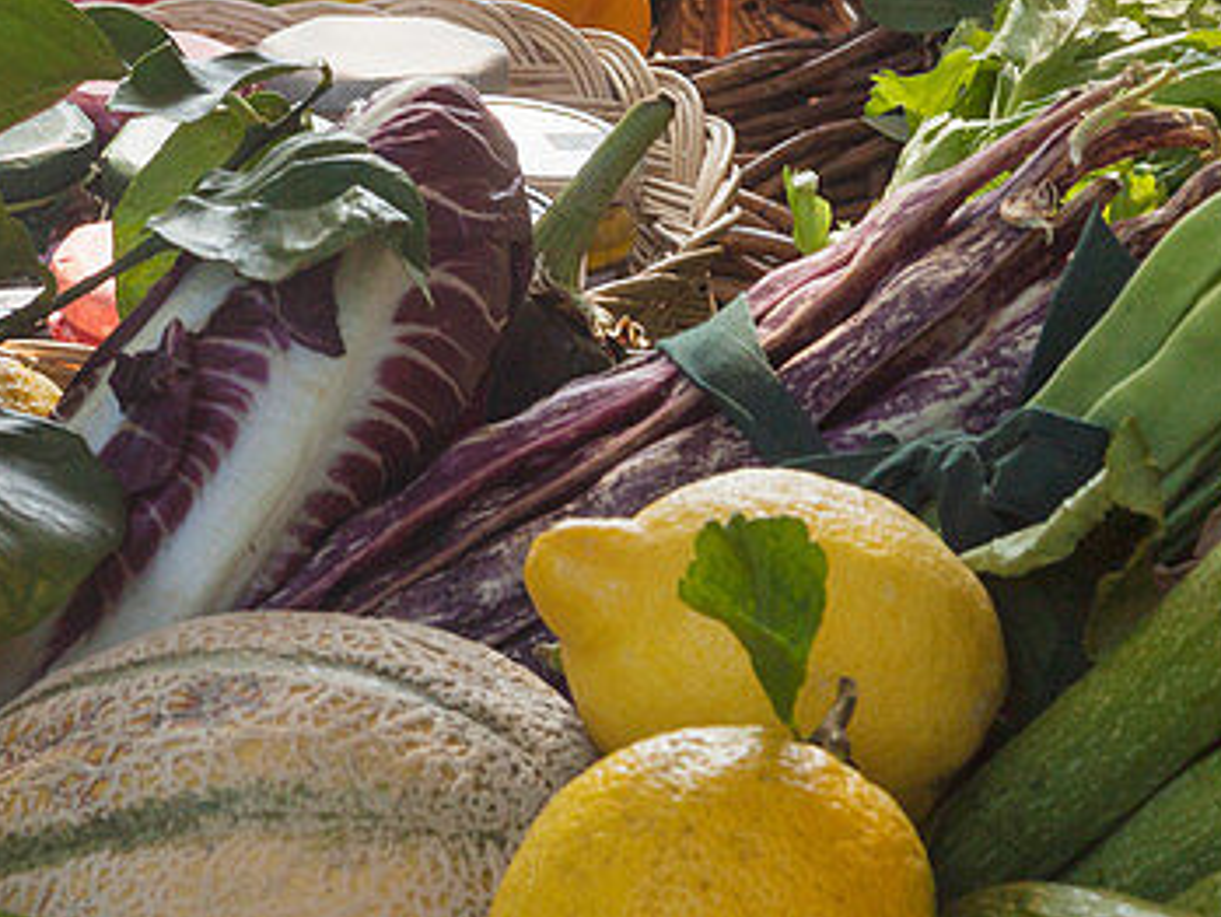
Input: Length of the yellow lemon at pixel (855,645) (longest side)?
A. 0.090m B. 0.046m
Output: A.
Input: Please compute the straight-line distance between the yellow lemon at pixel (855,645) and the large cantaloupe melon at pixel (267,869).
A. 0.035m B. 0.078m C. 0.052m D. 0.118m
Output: D.
